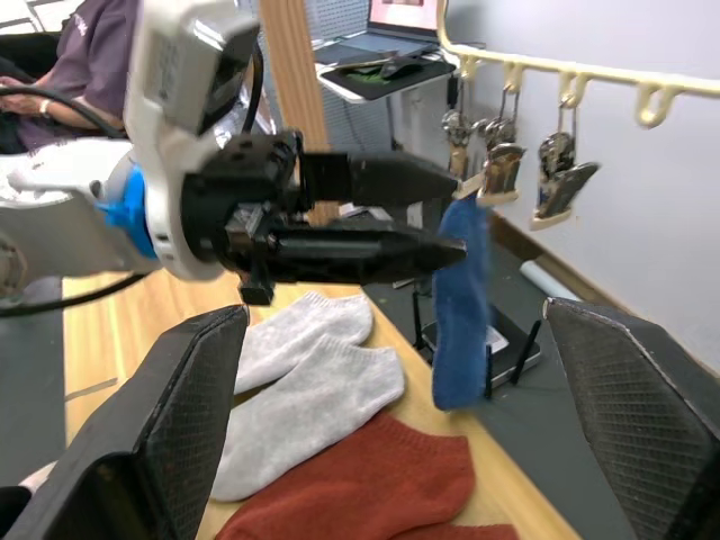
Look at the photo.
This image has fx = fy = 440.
**Question:** Estimate how far from the lens the seated person seen at 66,68 is. (Unit: centimeters) Digits only.
**Answer:** 107.5

**Question:** how far away is the spot at 426,437 from the camera in this shot
(Unit: centimeters) Digits only.
**Answer:** 33.1

**Question:** Of the spot at 658,515 and the spot at 424,66, which sits deeper in the scene?
**Answer:** spot at 424,66

**Question:** Which sits closer to the camera, the spot at 63,160 or the spot at 276,439, in this frame?
**Answer:** spot at 63,160

**Question:** is the spot at 331,153 nearer to camera compared to the spot at 279,516
Return a boolean.
**Answer:** True

**Question:** Not the pixel distance, the real one: how far is the spot at 658,515 from the spot at 63,160? (Unit: centimeters) Digits only.
**Answer:** 24.1

**Question:** Find the real distance, not the image one, between the spot at 426,437 and the seated person seen at 66,68. (Unit: centimeters) Digits only.
**Answer:** 124.6

